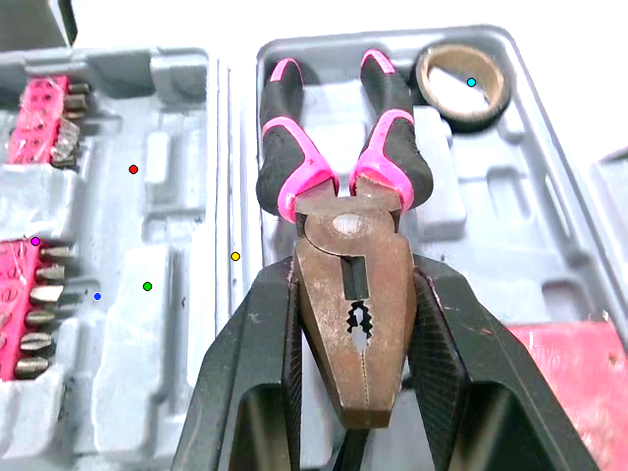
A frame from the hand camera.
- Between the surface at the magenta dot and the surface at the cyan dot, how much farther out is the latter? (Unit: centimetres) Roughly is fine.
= 4
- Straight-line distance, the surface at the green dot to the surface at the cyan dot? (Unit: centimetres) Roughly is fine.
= 16
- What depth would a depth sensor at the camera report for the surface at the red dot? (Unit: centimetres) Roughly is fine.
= 16
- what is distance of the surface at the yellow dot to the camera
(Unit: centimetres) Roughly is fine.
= 13
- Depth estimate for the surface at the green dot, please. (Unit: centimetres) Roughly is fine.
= 13
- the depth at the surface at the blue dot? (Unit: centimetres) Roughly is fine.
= 13
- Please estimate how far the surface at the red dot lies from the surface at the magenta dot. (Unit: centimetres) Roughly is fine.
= 4
